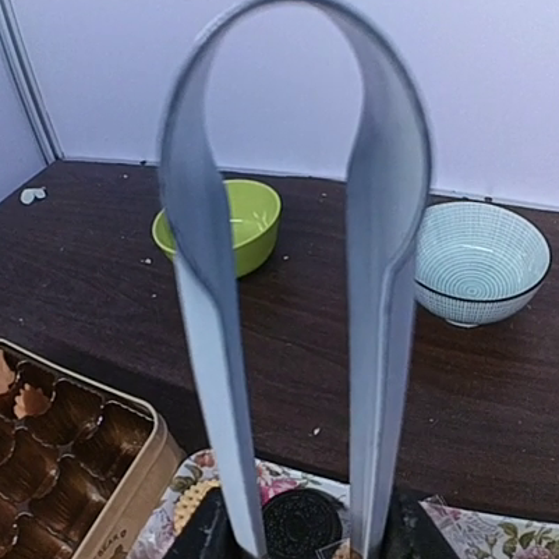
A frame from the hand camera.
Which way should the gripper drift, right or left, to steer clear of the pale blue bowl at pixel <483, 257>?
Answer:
left
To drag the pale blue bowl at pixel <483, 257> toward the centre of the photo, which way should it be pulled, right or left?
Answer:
left
